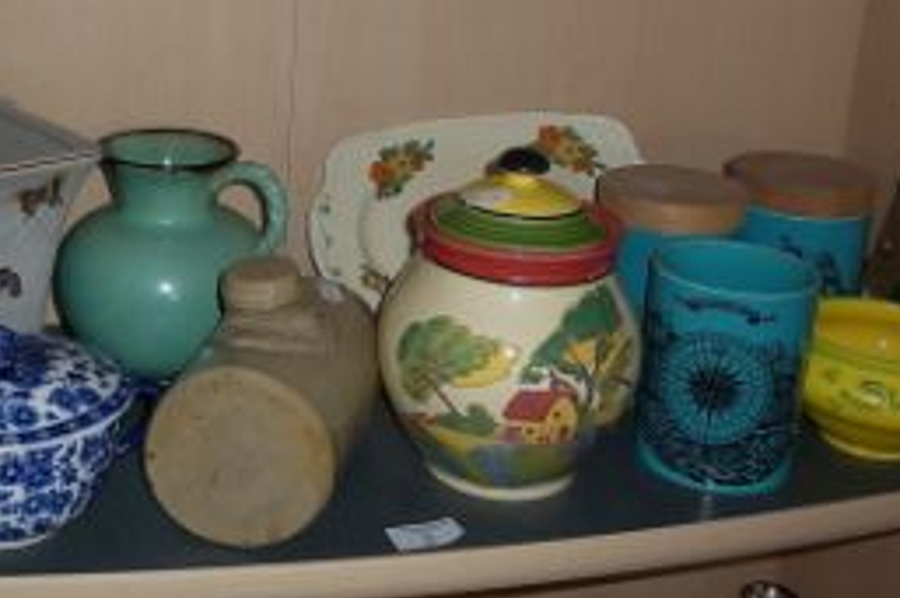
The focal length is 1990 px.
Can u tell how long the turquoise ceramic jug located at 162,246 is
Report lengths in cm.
15.1 cm.

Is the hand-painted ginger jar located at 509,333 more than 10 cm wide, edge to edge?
Yes.

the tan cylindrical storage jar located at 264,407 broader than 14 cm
No.

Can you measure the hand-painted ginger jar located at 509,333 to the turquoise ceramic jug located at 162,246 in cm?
22.5 cm.

